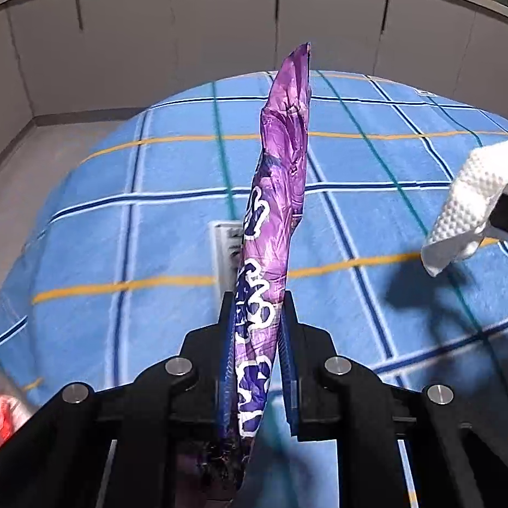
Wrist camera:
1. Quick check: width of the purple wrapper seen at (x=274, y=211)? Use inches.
0.6 inches
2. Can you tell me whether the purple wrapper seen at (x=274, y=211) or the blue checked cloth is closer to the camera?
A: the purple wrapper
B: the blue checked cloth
A
